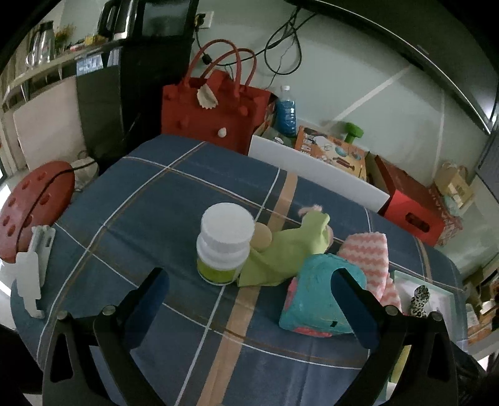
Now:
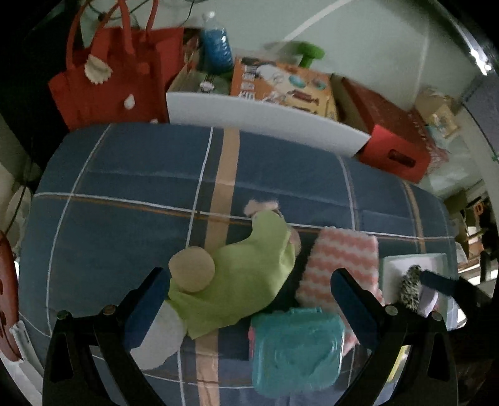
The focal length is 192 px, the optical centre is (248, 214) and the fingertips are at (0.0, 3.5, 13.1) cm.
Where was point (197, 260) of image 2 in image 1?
[261, 230]
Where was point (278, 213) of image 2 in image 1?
[321, 213]
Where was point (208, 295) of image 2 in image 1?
[263, 256]
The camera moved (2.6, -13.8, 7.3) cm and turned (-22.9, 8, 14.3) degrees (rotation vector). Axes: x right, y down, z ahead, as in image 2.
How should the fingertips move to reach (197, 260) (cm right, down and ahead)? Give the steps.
Match in image 1: (261, 230)
Lens distortion: small
With the camera's turn undone = (261, 230) rotated by (22.9, -8, -14.3) degrees = (228, 151)
Disparity in y = 151 − 260 = -109 px
Pixels from centre = 151 − 214 = -63 px
Depth = (focal length × move down − pixels from centre × move ahead) / disparity = (192 × (-13.8) − (-63) × 7.3) / (-109) = (-2649.6 − (-459.9)) / (-109) = -2189.7 / (-109) = 20.1 cm
Right of the camera ≈ -5.6 cm
Down from the camera ≈ 5.0 cm
From the fingertips = (right, down, depth) − fingertips = (-5.6, 5.0, 20.1) − (0.0, 3.5, 13.1) = (-5.6, 1.5, 7.0) cm
Between the fingers? no
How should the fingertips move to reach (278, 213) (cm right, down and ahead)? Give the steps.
Match in image 1: (321, 213)
Lens distortion: small
With the camera's turn undone = (321, 213) rotated by (22.9, -8, -14.3) degrees = (285, 118)
Disparity in y = 118 − 213 = -95 px
Pixels from centre = 118 − 214 = -96 px
Depth = (focal length × move down − pixels from centre × move ahead) / disparity = (192 × (-13.8) − (-96) × 7.3) / (-95) = (-2649.6 − (-700.8)) / (-95) = -1948.8 / (-95) = 20.5 cm
Right of the camera = (x − centre x) × depth / focal length = (278 − 248) × 20.5 / 192 = 3.2 cm
Down from the camera = (y − centre y) × depth / focal length = (213 − 214) × 20.5 / 192 = -0.1 cm
From the fingertips = (right, down, depth) − fingertips = (3.2, -0.1, 20.5) − (0.0, 3.5, 13.1) = (3.2, -3.6, 7.4) cm
Between the fingers? no
